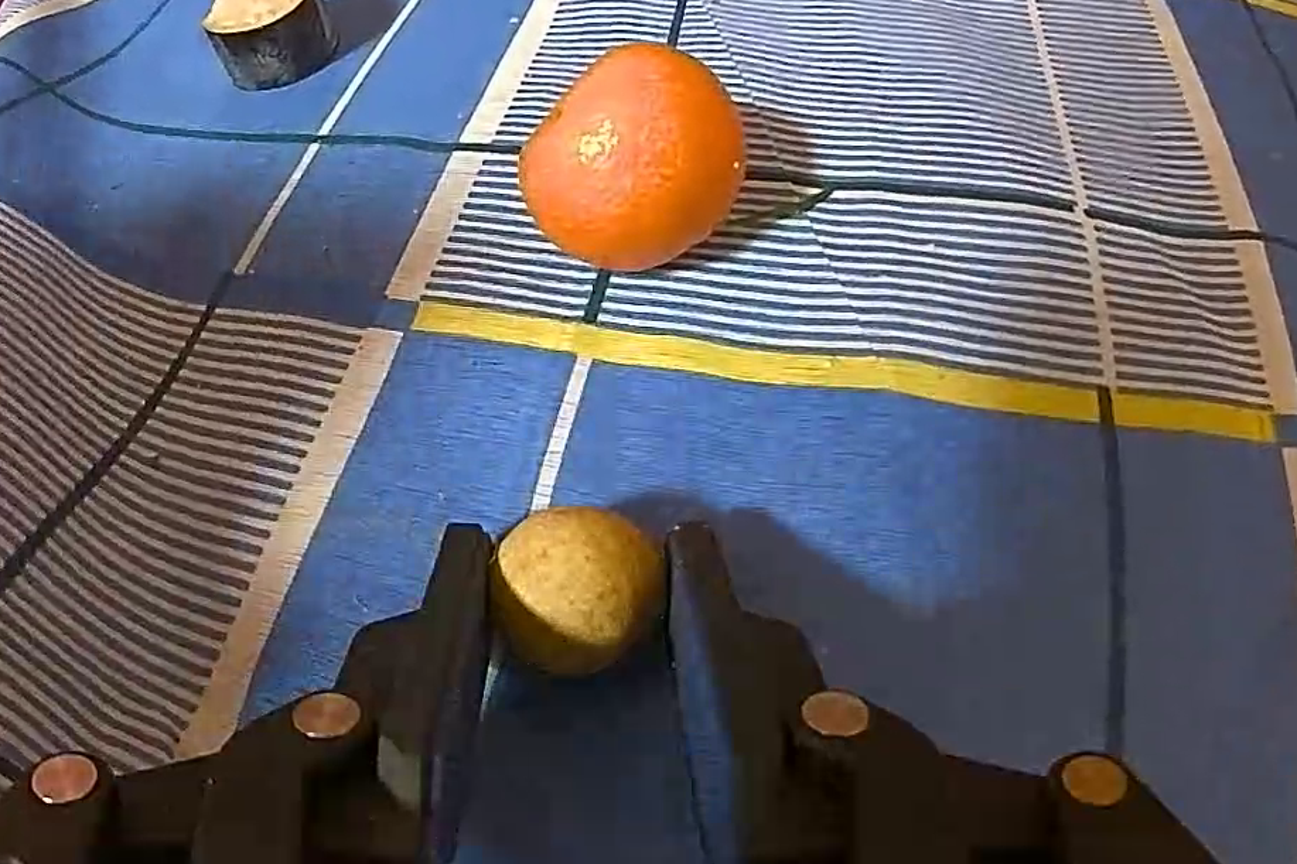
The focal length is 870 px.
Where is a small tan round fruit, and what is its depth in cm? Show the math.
Location: (576, 570)
Opposite edges: (577, 506), (577, 675)
Size in the image = 675 - 506 = 169 px
True size ≈ 2.2 cm
Distance = focal length * true size / size in the image = 870 * 2.2 / 169 = 11.3 cm
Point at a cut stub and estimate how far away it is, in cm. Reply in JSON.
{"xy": [269, 21], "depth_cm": 20.1}
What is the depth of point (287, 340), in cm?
16.1
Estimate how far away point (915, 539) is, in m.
0.12
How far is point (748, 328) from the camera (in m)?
0.15
